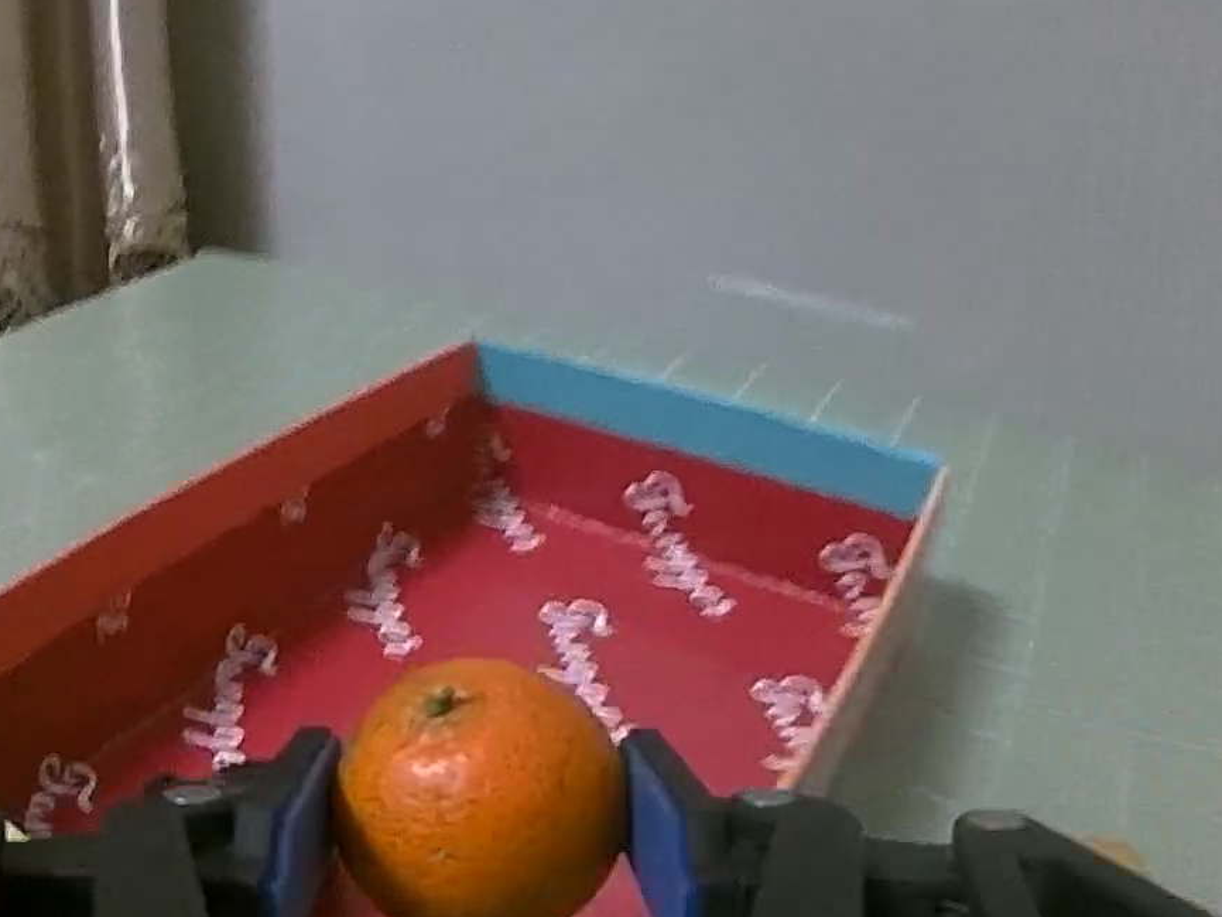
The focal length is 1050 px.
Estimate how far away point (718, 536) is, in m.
0.34
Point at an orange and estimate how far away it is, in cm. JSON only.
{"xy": [478, 794], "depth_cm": 11.5}
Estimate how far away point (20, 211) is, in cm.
65.9
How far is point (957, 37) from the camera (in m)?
0.43
